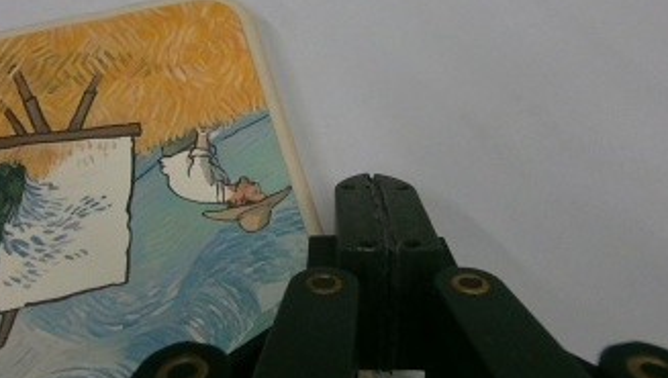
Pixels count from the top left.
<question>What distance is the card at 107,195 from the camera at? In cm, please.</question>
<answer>10.3 cm</answer>
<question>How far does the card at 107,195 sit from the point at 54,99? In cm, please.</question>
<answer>3.2 cm</answer>
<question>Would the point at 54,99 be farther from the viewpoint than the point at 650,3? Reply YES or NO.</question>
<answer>NO</answer>
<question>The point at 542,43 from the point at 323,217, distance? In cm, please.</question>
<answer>9.8 cm</answer>
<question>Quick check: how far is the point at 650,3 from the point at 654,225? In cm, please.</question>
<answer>8.4 cm</answer>
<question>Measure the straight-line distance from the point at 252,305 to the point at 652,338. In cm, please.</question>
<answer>9.9 cm</answer>
